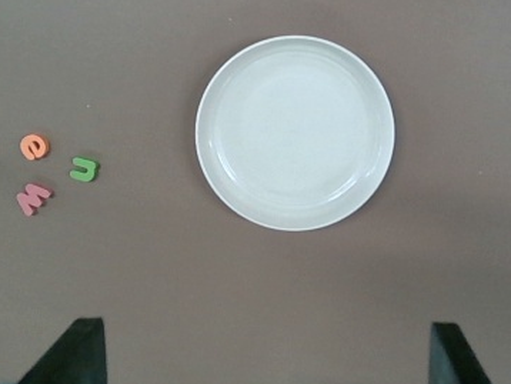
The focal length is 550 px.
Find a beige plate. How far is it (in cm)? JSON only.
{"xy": [294, 133], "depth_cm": 57.0}
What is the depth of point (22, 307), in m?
0.604
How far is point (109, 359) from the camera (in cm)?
61.7
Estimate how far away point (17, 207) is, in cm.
58.3
